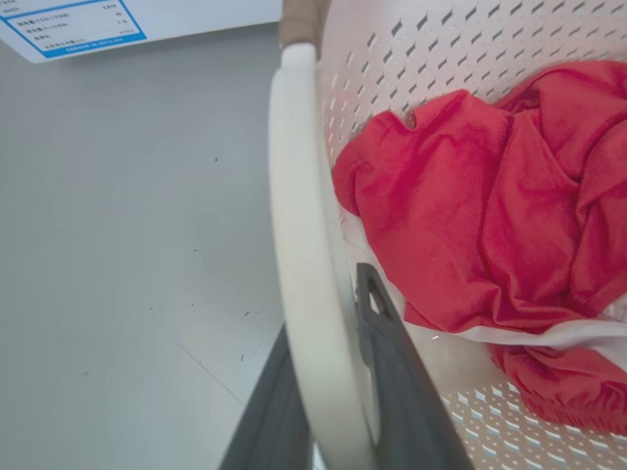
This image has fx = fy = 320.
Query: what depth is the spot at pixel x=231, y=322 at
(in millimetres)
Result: Depth: 230 millimetres.
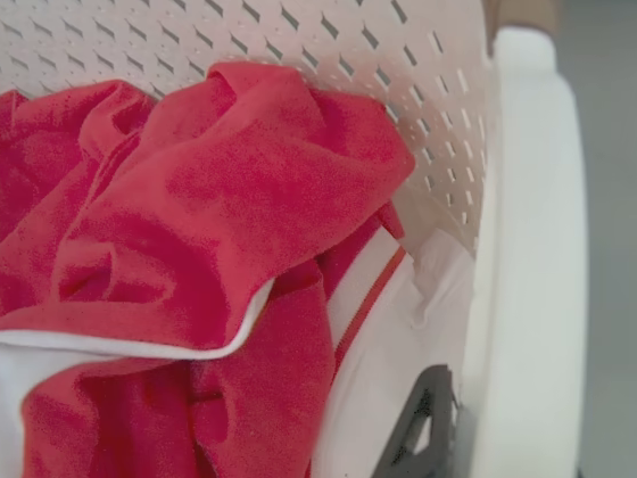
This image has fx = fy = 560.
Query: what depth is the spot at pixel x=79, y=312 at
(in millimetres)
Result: Depth: 142 millimetres.
